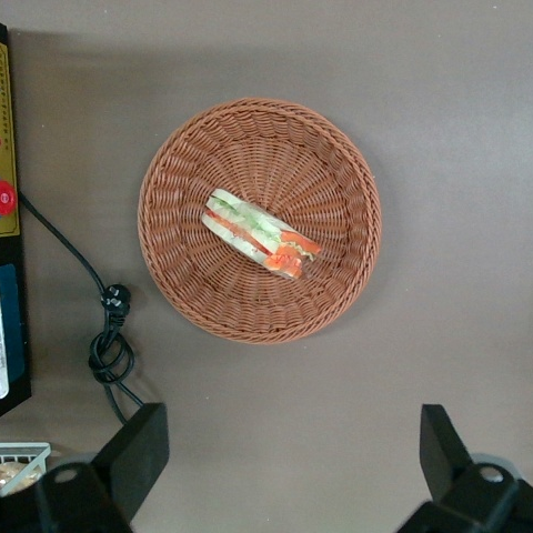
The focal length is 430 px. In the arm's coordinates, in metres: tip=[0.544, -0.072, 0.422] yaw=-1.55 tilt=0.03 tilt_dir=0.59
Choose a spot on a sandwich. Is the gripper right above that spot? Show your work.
Sandwich: pixel (261, 233)
Spot straight below the gripper: (324, 269)
Error right in the picture ≈ -0.063 m
Error up in the picture ≈ 0.053 m
Picture right, in the arm's axes = (cos(yaw), sin(yaw)) = (cos(-1.55), sin(-1.55)) = (0.021, -1.000)
Picture up, in the arm's axes = (-sin(yaw), cos(yaw)) = (1.000, 0.021)
Move = error right · picture right + error up · picture up = -0.063 · (0.021, -1.000) + 0.053 · (1.000, 0.021) = (0.052, 0.064) m
Goal = tip + move = (0.544, -0.072) + (0.052, 0.064) = (0.596, -0.008) m
Distance to move = √(0.052² + 0.064²) = 0.082 m
Lined up (within 0.02 m)? 0.082 ≥ 0.02, so no
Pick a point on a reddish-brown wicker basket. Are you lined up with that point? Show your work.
Reddish-brown wicker basket: pixel (194, 189)
Spot straight below the gripper: (324, 269)
Error right in the picture ≈ -0.163 m
Error up in the picture ≈ 0.106 m
Picture right, in the arm's axes = (cos(yaw), sin(yaw)) = (cos(-1.55), sin(-1.55)) = (0.021, -1.000)
Picture up, in the arm's axes = (-sin(yaw), cos(yaw)) = (1.000, 0.021)
Move = error right · picture right + error up · picture up = -0.163 · (0.021, -1.000) + 0.106 · (1.000, 0.021) = (0.103, 0.165) m
Goal = tip + move = (0.544, -0.072) + (0.103, 0.165) = (0.647, 0.093) m
Distance to move = √(0.103² + 0.165²) = 0.195 m
Lined up (within 0.02 m)? 0.195 ≥ 0.02, so no
